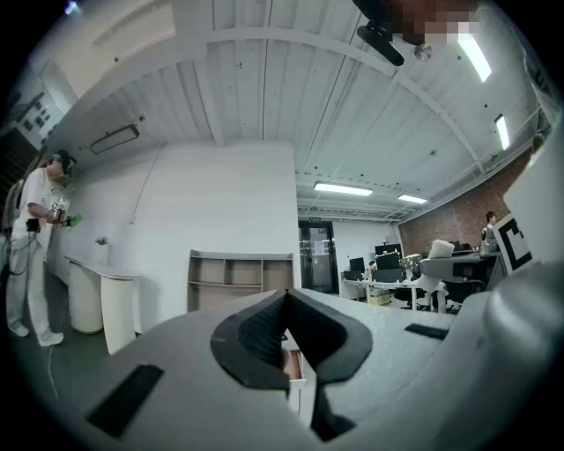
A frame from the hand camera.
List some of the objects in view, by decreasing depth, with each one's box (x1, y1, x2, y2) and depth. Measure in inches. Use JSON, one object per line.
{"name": "black glass door", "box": [300, 222, 338, 294], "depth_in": 159.9}
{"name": "black computer monitor", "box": [375, 244, 403, 259], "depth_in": 153.7}
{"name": "black computer monitor", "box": [350, 257, 366, 272], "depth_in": 131.1}
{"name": "ceiling light", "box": [314, 181, 373, 196], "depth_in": 84.0}
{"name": "black computer monitor", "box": [376, 253, 401, 270], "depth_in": 82.0}
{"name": "grey wooden shelf", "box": [188, 250, 293, 311], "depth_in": 41.8}

